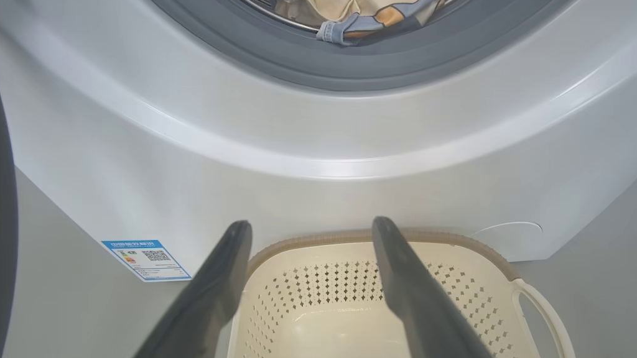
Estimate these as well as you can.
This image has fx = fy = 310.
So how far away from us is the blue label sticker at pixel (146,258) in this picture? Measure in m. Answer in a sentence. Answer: The range from the camera to the blue label sticker at pixel (146,258) is 0.357m.
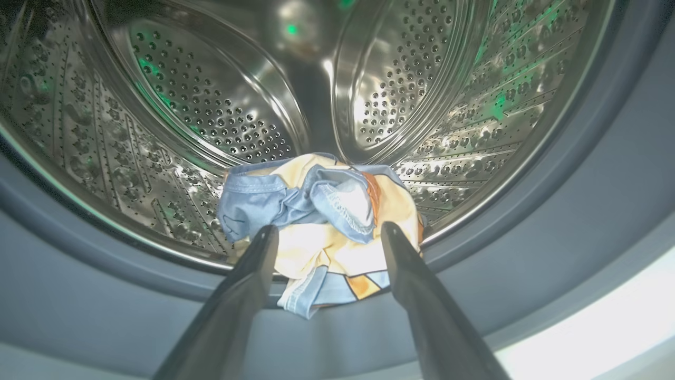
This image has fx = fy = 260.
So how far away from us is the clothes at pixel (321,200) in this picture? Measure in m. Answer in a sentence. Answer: The range from the camera to the clothes at pixel (321,200) is 0.162m.
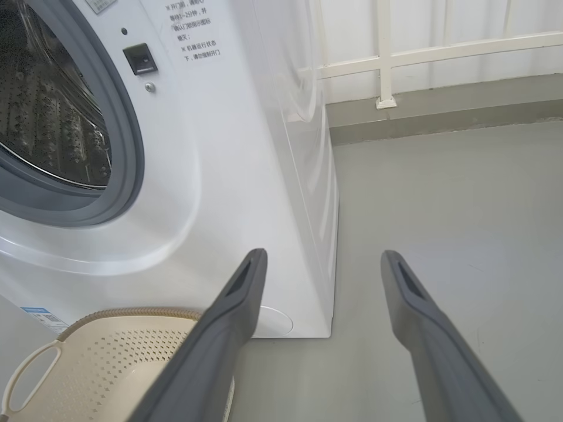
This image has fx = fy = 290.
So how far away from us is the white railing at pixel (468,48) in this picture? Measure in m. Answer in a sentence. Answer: The range from the camera to the white railing at pixel (468,48) is 0.797m.
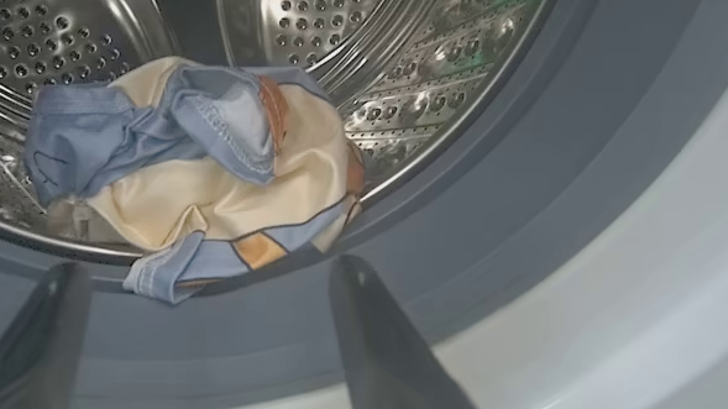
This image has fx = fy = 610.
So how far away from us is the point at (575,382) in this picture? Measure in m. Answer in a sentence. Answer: The range from the camera to the point at (575,382) is 0.263m.
